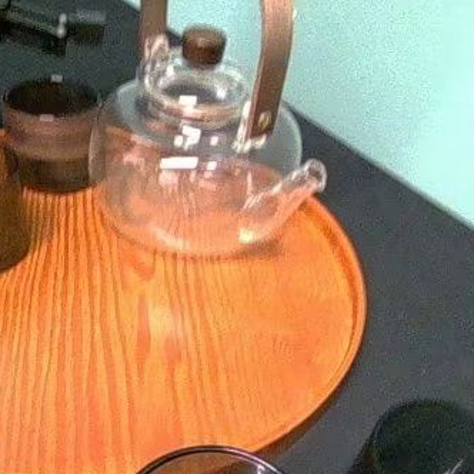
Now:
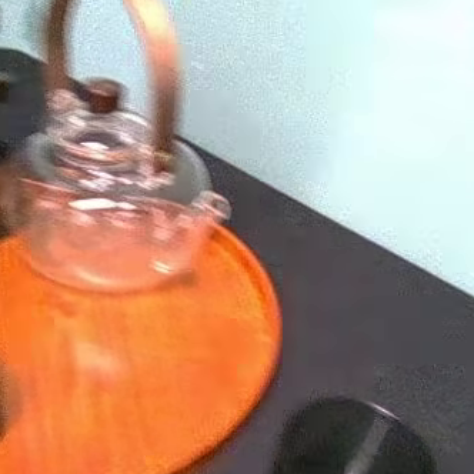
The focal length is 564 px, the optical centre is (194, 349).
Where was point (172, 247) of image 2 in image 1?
[258, 215]
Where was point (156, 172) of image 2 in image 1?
[250, 133]
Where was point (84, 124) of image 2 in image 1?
[178, 75]
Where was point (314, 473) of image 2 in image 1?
[392, 472]
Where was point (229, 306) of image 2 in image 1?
[311, 282]
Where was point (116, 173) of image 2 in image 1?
[206, 130]
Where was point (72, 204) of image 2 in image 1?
[156, 160]
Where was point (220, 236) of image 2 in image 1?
[309, 207]
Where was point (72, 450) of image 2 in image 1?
[141, 420]
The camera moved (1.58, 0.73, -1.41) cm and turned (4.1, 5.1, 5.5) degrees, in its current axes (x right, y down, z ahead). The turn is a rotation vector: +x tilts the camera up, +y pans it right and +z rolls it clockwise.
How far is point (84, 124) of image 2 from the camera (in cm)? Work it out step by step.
Match in image 1: (178, 75)
Lens distortion: small
With the camera's turn undone = (178, 75) rotated by (-4.1, -5.1, -5.5) degrees = (105, 126)
Disparity in x = 105 − 84 = 21 px
Pixels from centre = 105 − 194 = -89 px
Depth = (focal length × move right − pixels from centre × move ahead) ÷ disparity = (564 × 1.58 − (-89) × (-1.41)) ÷ 21 = (891.12 − 125.49) ÷ 21 = 765.63 ÷ 21 = 36.5 cm
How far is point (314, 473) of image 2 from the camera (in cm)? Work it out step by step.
Match in image 1: (392, 472)
Lens distortion: small
With the camera's turn undone = (392, 472) rotated by (-4.1, -5.1, -5.5) degrees = (353, 494)
Disparity in x = 353 − 314 = 39 px
Pixels from centre = 353 − 194 = 159 px
Depth = (focal length × move right − pixels from centre × move ahead) ÷ disparity = (564 × 1.58 − 159 × (-1.41)) ÷ 39 = (891.12 − (-224.19)) ÷ 39 = 1115.31 ÷ 39 = 28.6 cm
